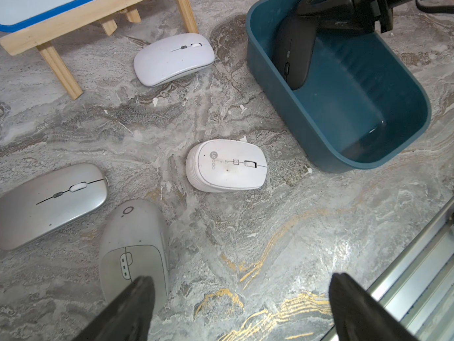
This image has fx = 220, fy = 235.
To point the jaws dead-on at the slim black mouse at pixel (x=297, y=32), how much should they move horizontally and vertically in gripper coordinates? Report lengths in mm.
Right by 74 mm, up by 92 mm.

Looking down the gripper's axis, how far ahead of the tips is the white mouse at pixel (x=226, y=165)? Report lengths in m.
0.157 m.

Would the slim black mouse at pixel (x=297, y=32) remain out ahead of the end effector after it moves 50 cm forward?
No.

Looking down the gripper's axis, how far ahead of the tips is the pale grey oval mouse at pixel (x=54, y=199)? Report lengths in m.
0.121 m.

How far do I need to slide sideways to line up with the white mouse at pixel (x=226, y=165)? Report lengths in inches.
Left by 0.7 in.

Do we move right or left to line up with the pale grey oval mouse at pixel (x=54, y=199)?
Left.

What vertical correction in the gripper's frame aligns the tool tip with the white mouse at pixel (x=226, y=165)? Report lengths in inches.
Down by 1.3 in.

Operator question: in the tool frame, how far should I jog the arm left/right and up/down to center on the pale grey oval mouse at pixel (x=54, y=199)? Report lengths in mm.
Left by 193 mm, down by 51 mm.

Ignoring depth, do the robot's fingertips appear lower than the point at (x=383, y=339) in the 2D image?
No.

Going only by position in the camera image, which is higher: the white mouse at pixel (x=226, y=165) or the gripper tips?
The white mouse at pixel (x=226, y=165).

